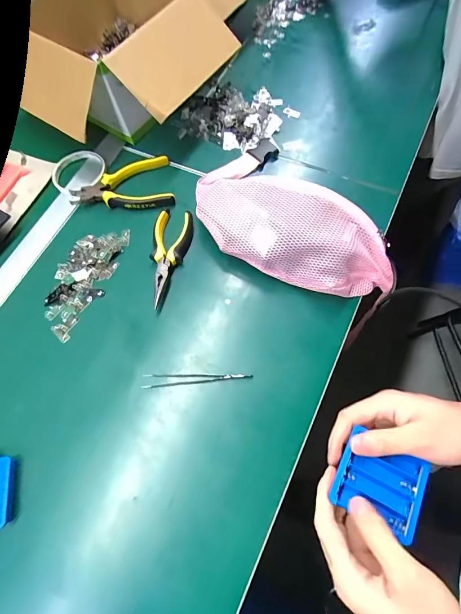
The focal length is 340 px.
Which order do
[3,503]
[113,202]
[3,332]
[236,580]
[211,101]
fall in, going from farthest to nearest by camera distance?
[211,101] > [113,202] > [3,332] > [3,503] > [236,580]

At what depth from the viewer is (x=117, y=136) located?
559 millimetres

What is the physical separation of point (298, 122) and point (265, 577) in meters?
0.990

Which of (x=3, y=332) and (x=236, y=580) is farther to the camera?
(x=3, y=332)

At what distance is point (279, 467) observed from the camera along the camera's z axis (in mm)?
380

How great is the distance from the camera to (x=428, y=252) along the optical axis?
1.024m

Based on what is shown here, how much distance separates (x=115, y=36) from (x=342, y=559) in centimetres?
81.1

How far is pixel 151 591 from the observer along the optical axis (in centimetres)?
34.0

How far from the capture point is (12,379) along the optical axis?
0.432 metres

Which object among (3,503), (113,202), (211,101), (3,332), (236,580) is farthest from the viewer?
(211,101)

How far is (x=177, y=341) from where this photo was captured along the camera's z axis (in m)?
0.438

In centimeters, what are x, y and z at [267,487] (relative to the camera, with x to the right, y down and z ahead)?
(4.1, 19.7, 37.1)

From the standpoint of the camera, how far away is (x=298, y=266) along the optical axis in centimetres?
42.4

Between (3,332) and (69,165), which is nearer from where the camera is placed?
(3,332)

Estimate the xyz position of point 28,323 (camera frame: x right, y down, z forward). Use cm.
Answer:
(-27.2, 2.2, 45.7)

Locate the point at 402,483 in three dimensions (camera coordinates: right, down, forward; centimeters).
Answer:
(14.3, 14.8, 28.4)

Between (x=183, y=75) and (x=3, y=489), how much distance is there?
60.1 cm

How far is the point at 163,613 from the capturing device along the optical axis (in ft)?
1.090

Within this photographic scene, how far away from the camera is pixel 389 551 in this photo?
0.237m

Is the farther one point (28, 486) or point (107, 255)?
point (107, 255)

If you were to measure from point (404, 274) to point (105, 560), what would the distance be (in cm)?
109.5

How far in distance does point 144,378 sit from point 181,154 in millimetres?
362

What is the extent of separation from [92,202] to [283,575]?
3.031 ft
